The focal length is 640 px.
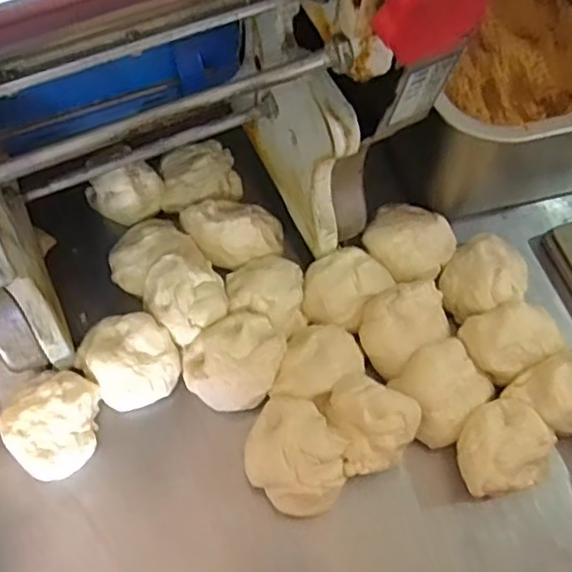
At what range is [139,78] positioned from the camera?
1.394ft

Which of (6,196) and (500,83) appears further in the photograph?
(500,83)

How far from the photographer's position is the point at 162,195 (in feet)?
1.73

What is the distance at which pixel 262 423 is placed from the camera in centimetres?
45.3

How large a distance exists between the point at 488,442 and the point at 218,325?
0.20m

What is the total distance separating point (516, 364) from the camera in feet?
1.56

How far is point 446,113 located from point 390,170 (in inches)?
6.80

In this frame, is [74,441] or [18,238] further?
[74,441]

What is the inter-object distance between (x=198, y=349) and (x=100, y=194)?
16.4 cm

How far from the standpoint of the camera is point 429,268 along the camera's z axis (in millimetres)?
516

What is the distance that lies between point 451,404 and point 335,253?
13.8cm

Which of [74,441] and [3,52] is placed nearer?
[3,52]

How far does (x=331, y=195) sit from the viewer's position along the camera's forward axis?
46.7cm

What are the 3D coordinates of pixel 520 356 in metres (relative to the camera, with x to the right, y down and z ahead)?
(0.169, 0.051, 0.476)

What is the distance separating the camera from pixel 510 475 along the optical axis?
43.4 cm

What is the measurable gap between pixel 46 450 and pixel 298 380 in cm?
18.0

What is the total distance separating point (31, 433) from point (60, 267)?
14.5 centimetres

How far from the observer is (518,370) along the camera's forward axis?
476 millimetres

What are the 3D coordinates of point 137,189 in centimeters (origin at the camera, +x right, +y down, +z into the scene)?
(-12.1, -7.8, 51.7)

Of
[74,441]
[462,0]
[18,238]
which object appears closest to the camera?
[462,0]

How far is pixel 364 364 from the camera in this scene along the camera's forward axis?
49.4 centimetres

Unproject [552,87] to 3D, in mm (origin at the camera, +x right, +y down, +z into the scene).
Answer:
(235, -176, 572)

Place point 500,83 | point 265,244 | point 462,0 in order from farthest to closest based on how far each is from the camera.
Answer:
point 500,83, point 265,244, point 462,0
